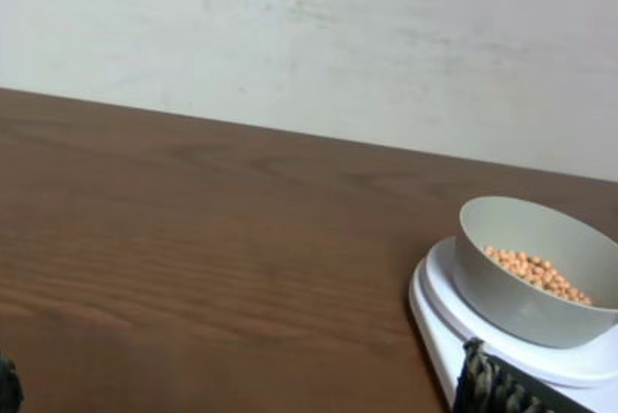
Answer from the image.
Input: Is the bowl near (542, 311) inside 60cm of the manipulator's finger tips? Reply YES or NO.
Output: YES
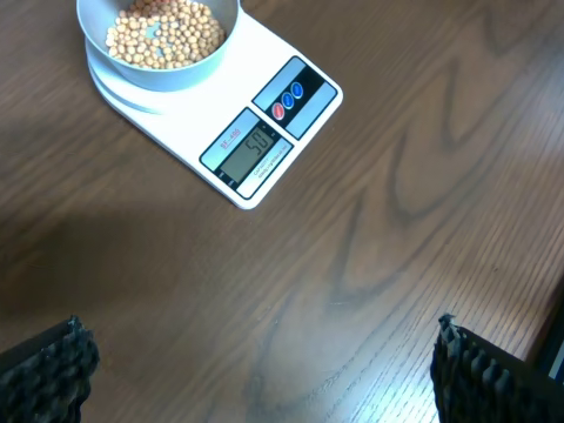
Input: Is the scale near (276, 71) inside 10cm of the manipulator's finger tips? Reply YES or NO.
Output: NO
